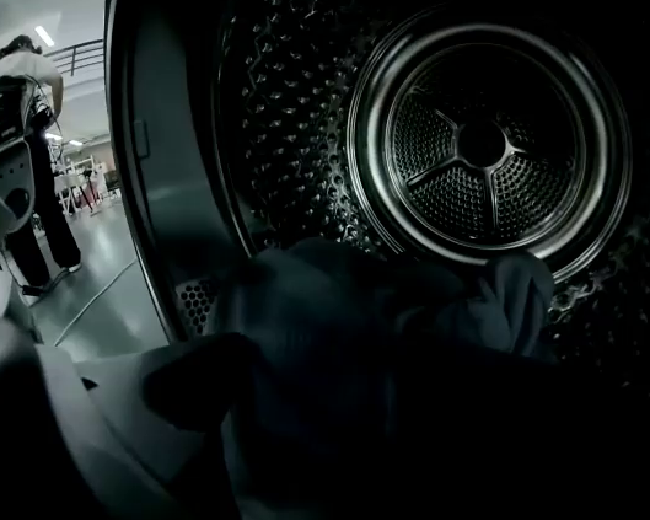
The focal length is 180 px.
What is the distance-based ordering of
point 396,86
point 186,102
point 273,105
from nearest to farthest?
point 186,102
point 273,105
point 396,86

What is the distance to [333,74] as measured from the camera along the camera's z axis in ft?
0.891

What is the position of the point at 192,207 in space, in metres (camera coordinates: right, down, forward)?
(-0.117, -0.045, 0.137)

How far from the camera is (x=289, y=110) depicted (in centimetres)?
26.7

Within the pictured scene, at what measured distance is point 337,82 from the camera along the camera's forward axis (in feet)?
0.954

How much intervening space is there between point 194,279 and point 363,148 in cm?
42.8

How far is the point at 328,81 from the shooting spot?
279 millimetres

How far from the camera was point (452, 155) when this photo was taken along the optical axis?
0.300m

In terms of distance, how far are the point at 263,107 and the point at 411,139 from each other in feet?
1.029

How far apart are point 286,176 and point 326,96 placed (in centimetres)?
19.9

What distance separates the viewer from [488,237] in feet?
1.025

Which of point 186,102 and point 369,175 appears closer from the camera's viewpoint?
point 186,102

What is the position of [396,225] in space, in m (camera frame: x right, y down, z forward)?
(0.170, -0.080, 0.421)

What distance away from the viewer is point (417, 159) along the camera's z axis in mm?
356

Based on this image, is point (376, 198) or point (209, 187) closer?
point (209, 187)

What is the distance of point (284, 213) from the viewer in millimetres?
323

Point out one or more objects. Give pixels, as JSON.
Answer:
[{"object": "garment", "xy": [381, 338]}]

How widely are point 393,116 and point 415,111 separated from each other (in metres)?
0.054
